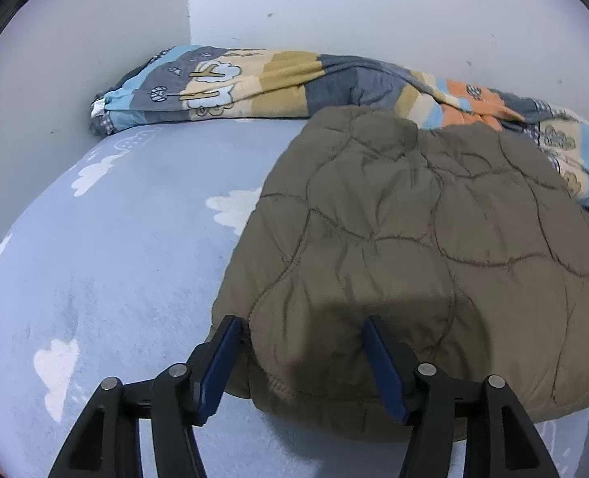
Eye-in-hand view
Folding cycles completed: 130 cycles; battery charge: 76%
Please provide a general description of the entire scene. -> A quilted olive-brown textile item lies on a pale blue sheet decorated with white cloud and heart shapes. Behind it, a multicoloured patterned fabric is bunched along the far edge, in front of a plain light wall. Two dark gripper fingers with blue inner surfaces extend into view from the bottom.
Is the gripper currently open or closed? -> The gripper is open, with a clear gap between its two fingers.
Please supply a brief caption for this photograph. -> Gripper approaching a quilted olive-brown textile on a bed
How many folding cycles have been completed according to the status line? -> A total of 130 folding cycles have been completed.
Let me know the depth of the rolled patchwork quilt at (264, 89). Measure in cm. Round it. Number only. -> 43
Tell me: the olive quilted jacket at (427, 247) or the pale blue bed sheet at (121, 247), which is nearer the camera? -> olive quilted jacket
